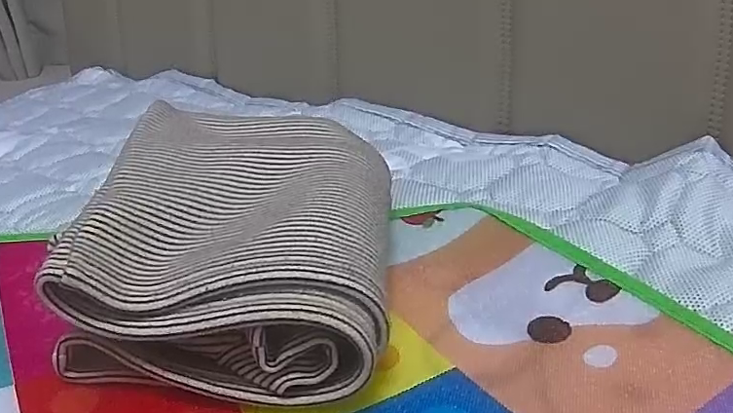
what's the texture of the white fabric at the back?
quilted, with a fine mesh-like surface
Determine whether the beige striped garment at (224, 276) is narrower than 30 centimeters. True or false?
true
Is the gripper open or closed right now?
Can't tell, no gripper fingers are visible in this view.
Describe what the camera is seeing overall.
A folded striped cloth item sits on a colorful mat with a green border and a cartoon animal face printed on it. Behind the mat is a white quilted fabric, with a grayish-beige upright panel at the back.
